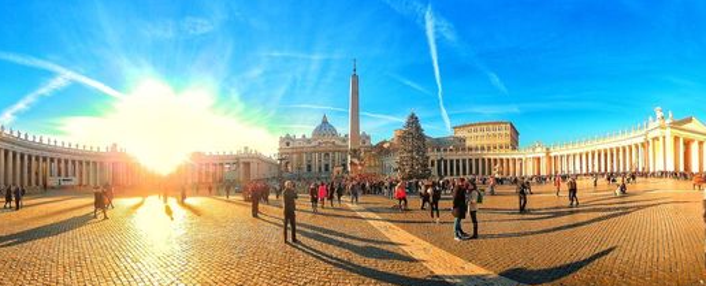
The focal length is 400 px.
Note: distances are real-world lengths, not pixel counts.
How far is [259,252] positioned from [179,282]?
8.14ft

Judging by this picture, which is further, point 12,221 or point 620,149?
point 620,149

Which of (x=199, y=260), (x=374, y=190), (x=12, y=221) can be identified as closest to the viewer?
(x=199, y=260)

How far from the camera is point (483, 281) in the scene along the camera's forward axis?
643 centimetres

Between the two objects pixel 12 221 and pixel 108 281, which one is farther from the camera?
pixel 12 221

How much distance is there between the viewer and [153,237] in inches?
428

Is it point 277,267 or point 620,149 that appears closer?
point 277,267

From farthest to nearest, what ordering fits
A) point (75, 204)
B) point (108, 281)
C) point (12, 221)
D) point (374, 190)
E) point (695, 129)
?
point (695, 129)
point (374, 190)
point (75, 204)
point (12, 221)
point (108, 281)

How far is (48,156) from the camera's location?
64.0 m

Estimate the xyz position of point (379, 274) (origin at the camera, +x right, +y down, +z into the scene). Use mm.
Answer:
(426, 2230, 6733)

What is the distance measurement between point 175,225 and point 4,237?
485cm

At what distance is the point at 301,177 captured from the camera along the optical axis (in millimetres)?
78914

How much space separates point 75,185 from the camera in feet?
198

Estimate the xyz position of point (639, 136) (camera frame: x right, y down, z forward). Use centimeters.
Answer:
(4930, -108, 7330)

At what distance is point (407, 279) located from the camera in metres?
6.43

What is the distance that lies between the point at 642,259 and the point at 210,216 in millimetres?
14561

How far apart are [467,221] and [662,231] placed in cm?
556

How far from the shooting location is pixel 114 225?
45.3ft

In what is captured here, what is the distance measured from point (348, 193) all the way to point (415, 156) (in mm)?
13900

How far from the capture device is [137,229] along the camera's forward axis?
41.8 ft

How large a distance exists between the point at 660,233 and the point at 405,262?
25.6 ft

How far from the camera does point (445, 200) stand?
26255 millimetres

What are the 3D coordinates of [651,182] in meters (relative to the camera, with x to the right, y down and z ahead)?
(28.73, 3.91, 40.98)
